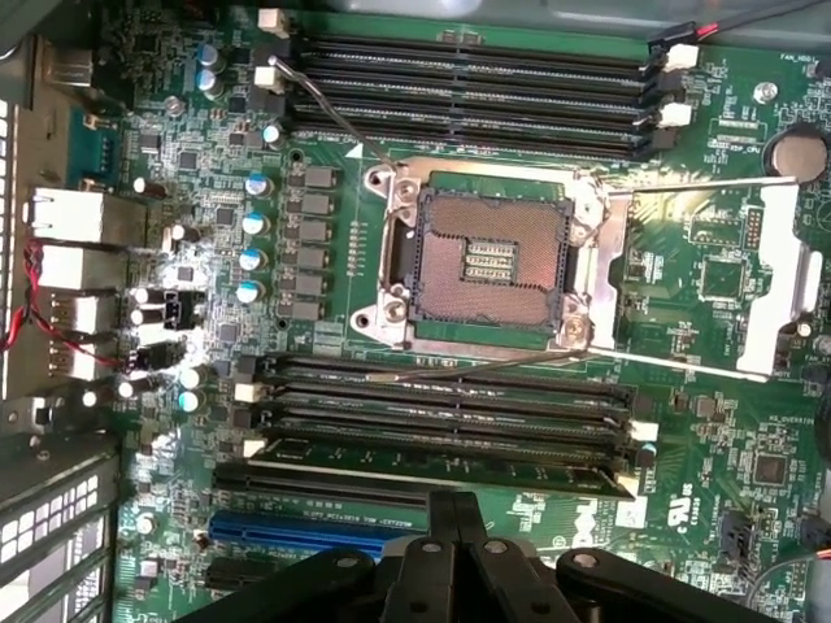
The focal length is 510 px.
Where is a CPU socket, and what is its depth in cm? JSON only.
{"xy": [469, 258], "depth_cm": 20.1}
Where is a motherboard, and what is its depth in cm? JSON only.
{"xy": [592, 210], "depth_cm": 19.6}
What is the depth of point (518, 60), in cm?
19.5
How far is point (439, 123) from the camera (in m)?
0.197
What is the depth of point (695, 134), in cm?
19.6
